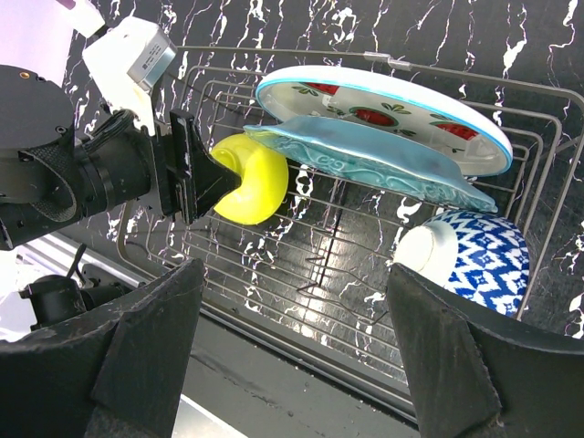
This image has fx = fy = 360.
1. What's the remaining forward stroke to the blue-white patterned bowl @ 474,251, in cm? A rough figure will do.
7 cm
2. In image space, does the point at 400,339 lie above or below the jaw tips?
below
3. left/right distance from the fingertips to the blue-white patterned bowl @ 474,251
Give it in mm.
right by 130 mm
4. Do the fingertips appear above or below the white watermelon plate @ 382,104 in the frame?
below
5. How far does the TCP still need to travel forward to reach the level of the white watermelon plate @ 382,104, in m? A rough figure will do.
0.15 m
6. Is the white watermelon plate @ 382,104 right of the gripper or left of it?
right
